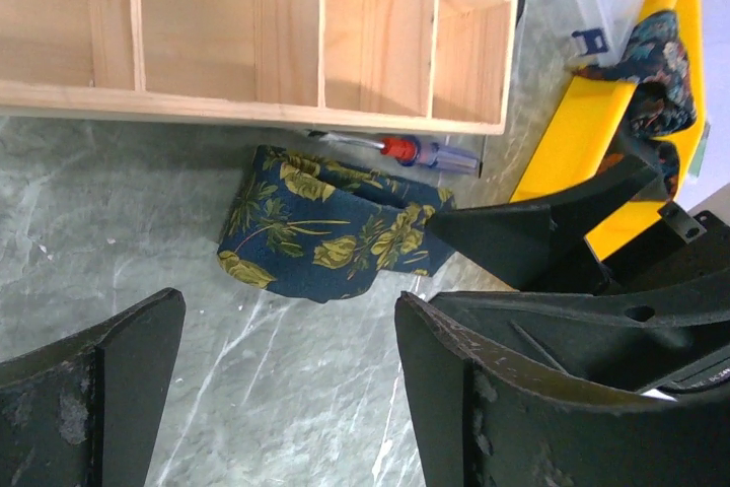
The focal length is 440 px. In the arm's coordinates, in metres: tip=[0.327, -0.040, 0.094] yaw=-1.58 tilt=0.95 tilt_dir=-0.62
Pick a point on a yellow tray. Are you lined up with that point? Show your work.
Yellow tray: pixel (576, 139)
Going straight down, the gripper lands at: (183, 258)
Error right in the image ≈ 0.351 m
Error up in the image ≈ 0.075 m
Image right, in the arm's axes = (cos(yaw), sin(yaw)) = (cos(-1.58), sin(-1.58)) = (-0.009, -1.000)
Image up, in the arm's axes = (-sin(yaw), cos(yaw)) = (1.000, -0.009)
Move = error right * image right + error up * image up = 0.351 * (-0.009, -1.000) + 0.075 * (1.000, -0.009) = (0.072, -0.352) m
Goal = tip + move = (0.327, -0.040) + (0.072, -0.352) = (0.399, -0.392) m
Distance to move = sqrt(0.072^2 + (-0.352)^2) = 0.359 m
Lined up (within 0.02 m)? 0.359 >= 0.02, so no
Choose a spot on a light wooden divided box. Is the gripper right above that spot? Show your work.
Light wooden divided box: pixel (349, 65)
Going straight down, the gripper lands at: (183, 258)
Error right in the image ≈ 0.102 m
Error up in the image ≈ 0.105 m
Image right, in the arm's axes = (cos(yaw), sin(yaw)) = (cos(-1.58), sin(-1.58)) = (-0.009, -1.000)
Image up, in the arm's axes = (-sin(yaw), cos(yaw)) = (1.000, -0.009)
Move = error right * image right + error up * image up = 0.102 * (-0.009, -1.000) + 0.105 * (1.000, -0.009) = (0.104, -0.103) m
Goal = tip + move = (0.327, -0.040) + (0.104, -0.103) = (0.431, -0.143) m
Distance to move = sqrt(0.104^2 + (-0.103)^2) = 0.146 m
Lined up (within 0.02 m)? 0.146 >= 0.02, so no
